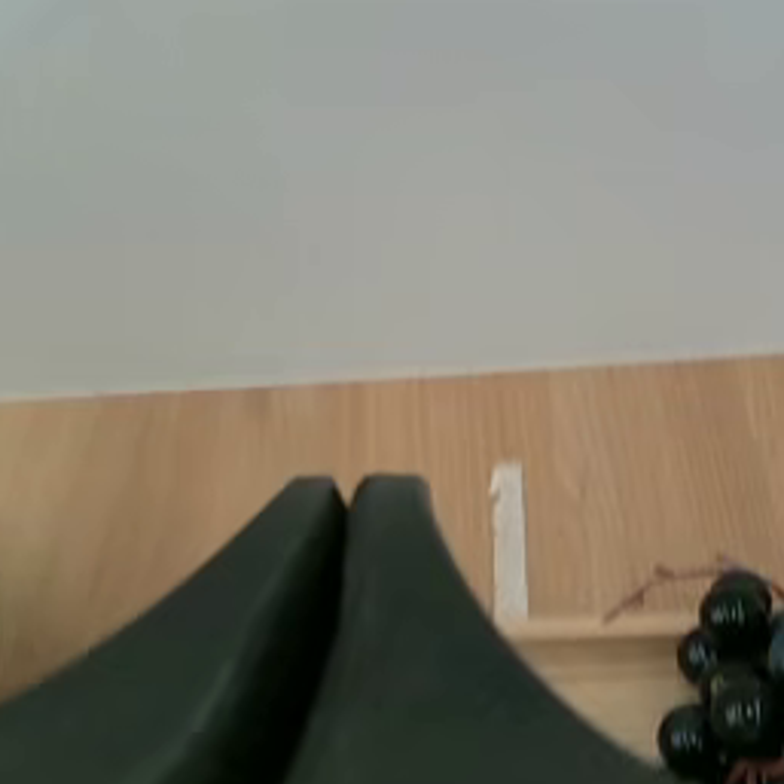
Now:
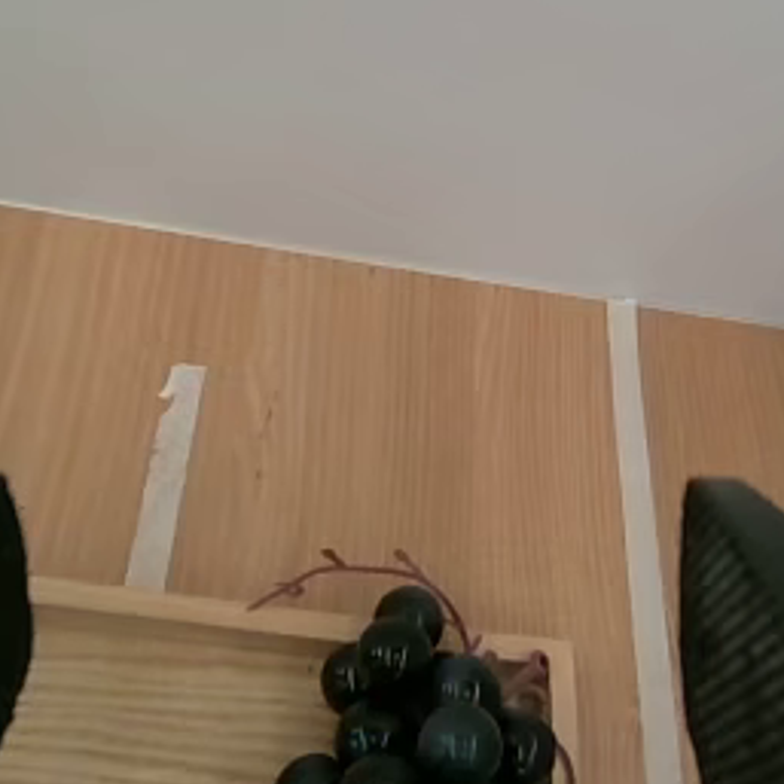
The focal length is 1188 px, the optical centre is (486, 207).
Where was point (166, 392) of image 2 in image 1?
[493, 488]
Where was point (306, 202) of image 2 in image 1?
[571, 316]
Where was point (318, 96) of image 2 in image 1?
[559, 214]
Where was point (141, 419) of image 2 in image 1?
[478, 512]
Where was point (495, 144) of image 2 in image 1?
[713, 220]
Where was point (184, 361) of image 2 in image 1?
[502, 463]
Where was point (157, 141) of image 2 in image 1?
[442, 290]
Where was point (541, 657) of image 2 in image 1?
out of view
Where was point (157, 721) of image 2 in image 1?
hidden
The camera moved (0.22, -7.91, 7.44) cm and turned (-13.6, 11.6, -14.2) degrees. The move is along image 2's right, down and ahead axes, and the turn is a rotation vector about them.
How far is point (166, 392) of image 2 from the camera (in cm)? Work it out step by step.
Same point in image 1: (493, 488)
Lens distortion: small
Corrected for the turn = (493, 488) rotated by (13.6, -11.6, 14.2) degrees = (219, 169)
Parallax in y = 169 - 392 = -223 px
Pixels from centre = 169 - 207 = -38 px
Depth = (focal length × move down - pixels from centre × move ahead) / parallax = (1188 × (-7.91) - (-38) × 7.44) / (-223) = (-9397.08 - (-282.72)) / (-223) = -9114.36 / (-223) = 40.9 cm
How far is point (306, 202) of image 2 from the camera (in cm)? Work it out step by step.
Same point in image 1: (571, 316)
Lens distortion: small
Corrected for the turn = (571, 316) rotated by (13.6, -11.6, 14.2) degrees = (336, 22)
Parallax in y = 22 - 202 = -180 px
Pixels from centre = 22 - 207 = -185 px
Depth = (focal length × move down - pixels from centre × move ahead) / parallax = (1188 × (-7.91) - (-185) × 7.44) / (-180) = (-9397.08 - (-1376.4)) / (-180) = -8020.68 / (-180) = 44.6 cm
